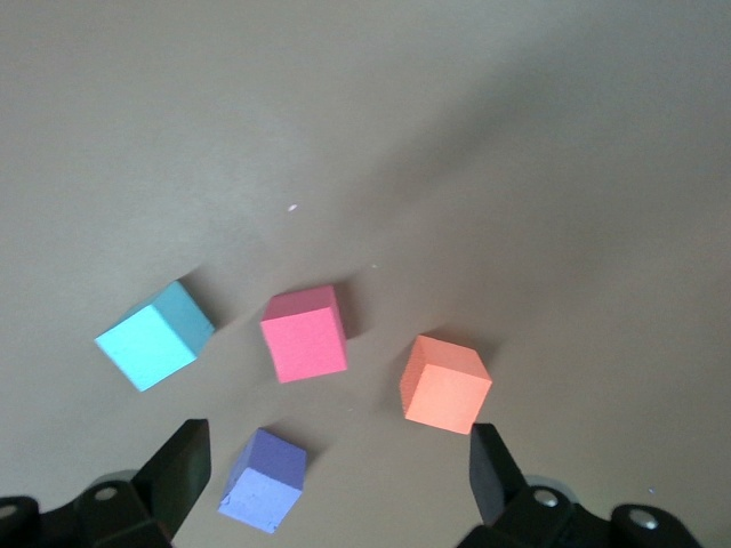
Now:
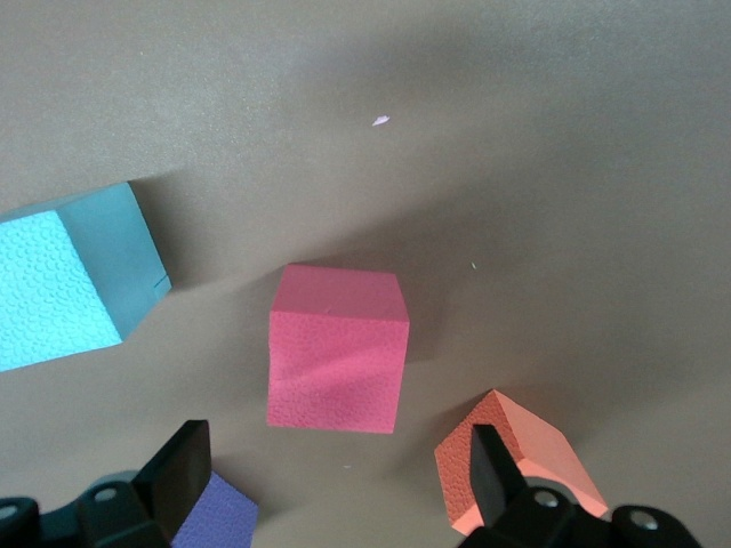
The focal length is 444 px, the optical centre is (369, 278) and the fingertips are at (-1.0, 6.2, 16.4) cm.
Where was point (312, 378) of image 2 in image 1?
[294, 350]
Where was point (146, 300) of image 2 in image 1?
[203, 337]
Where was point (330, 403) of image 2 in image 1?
[308, 361]
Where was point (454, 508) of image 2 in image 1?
[405, 408]
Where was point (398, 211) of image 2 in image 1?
[319, 250]
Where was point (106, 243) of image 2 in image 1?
[176, 314]
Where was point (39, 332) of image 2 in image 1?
[158, 364]
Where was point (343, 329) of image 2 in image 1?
[300, 319]
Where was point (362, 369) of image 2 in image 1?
[318, 337]
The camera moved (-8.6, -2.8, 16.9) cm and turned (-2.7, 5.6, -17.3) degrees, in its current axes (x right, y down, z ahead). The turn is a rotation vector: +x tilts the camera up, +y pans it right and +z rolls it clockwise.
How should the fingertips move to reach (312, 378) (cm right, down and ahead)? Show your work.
Match in image 1: (294, 350)
Lens distortion: small
Without the rotation = (294, 350) rotated by (2.7, -5.6, 17.3) degrees = (234, 298)
Disparity in y = 298 − 378 = -80 px
Pixels from centre = 298 − 278 = 20 px
Depth = (focal length × move down − pixels from centre × move ahead) / disparity = (444 × (-2.8) − 20 × 16.9) / (-80) = (-1243.2 − 338) / (-80) = -1581.2 / (-80) = 19.8 cm
Right of the camera = (x − centre x) × depth / focal length = (312 − 369) × 19.8 / 444 = -2.5 cm
Down from the camera = (y − centre y) × depth / focal length = (378 − 278) × 19.8 / 444 = 4.5 cm
Offset = (right, down, depth) − fingertips = (-2.5, 4.5, 19.8) − (-1.0, 6.2, 16.4) = (-1.5, -1.7, 3.4) cm
Between the fingers? no
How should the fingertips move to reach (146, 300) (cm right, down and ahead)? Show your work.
Match in image 1: (203, 337)
Lens distortion: small
Without the rotation = (203, 337) rotated by (2.7, -5.6, 17.3) degrees = (145, 257)
Disparity in y = 257 − 300 = -43 px
Pixels from centre = 257 − 278 = -21 px
Depth = (focal length × move down − pixels from centre × move ahead) / disparity = (444 × (-2.8) − (-21) × 16.9) / (-43) = (-1243.2 − (-354.9)) / (-43) = -888.3 / (-43) = 20.7 cm
Right of the camera = (x − centre x) × depth / focal length = (146 − 369) × 20.7 / 444 = -10.4 cm
Down from the camera = (y − centre y) × depth / focal length = (300 − 278) × 20.7 / 444 = 1.0 cm
Offset = (right, down, depth) − fingertips = (-10.4, 1.0, 20.7) − (-1.0, 6.2, 16.4) = (-9.4, -5.2, 4.3) cm
Between the fingers? no
